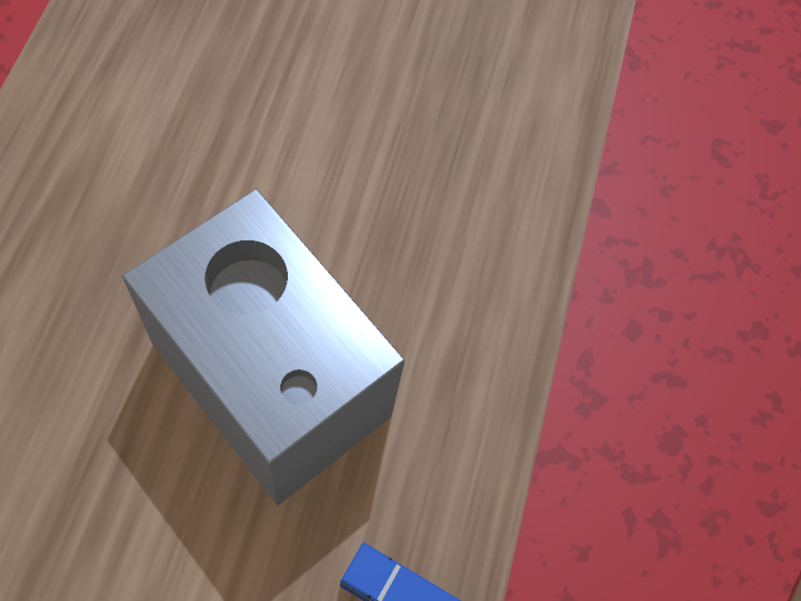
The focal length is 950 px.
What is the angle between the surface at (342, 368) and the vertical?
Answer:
About 90°
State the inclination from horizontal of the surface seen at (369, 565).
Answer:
About 0°
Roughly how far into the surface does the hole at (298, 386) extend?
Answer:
About 6 millimetres
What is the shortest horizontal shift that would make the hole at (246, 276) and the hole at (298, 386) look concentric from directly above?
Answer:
About 42 millimetres
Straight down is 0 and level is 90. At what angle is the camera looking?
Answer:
About 24°
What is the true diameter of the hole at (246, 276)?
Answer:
About 27 millimetres
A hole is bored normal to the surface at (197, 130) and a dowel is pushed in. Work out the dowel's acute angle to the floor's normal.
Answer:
About 0°
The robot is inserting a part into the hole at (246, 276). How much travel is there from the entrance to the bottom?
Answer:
About 15 millimetres
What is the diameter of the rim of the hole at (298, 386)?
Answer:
About 12 millimetres
